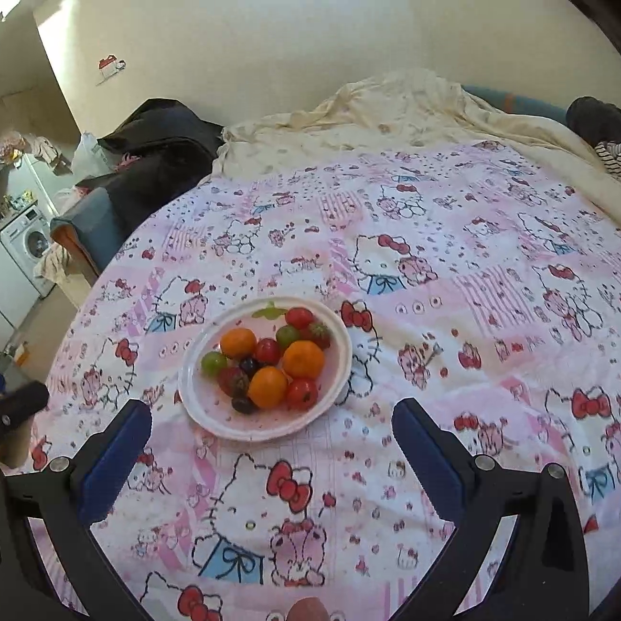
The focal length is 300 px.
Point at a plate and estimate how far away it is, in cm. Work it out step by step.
Location: (205, 401)
Edge pixels: (190, 415), (342, 322)
Apparent span = √((342 - 190)² + (415 - 322)²) = 178 px
Physical span ≈ 19.6 cm
Distance = focal length · physical span / apparent span = 300 · 19.6 / 178 = 33.0 cm
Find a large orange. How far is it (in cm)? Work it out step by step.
Location: (303, 358)
Edge pixels: (282, 357), (324, 361)
Apparent span = √((324 - 282)² + (361 - 357)²) = 42 px
Physical span ≈ 4.3 cm
Distance = focal length · physical span / apparent span = 300 · 4.3 / 42 = 30.7 cm
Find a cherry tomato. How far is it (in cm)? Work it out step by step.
Location: (303, 391)
Edge pixels: (286, 394), (317, 394)
Apparent span = 317 - 286 = 31 px
Physical span ≈ 3.1 cm
Distance = focal length · physical span / apparent span = 300 · 3.1 / 31 = 30.0 cm
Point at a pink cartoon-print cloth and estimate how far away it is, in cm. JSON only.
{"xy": [486, 296], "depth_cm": 28.0}
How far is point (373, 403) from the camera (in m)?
0.254
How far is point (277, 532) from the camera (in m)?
0.195
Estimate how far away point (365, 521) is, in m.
0.183
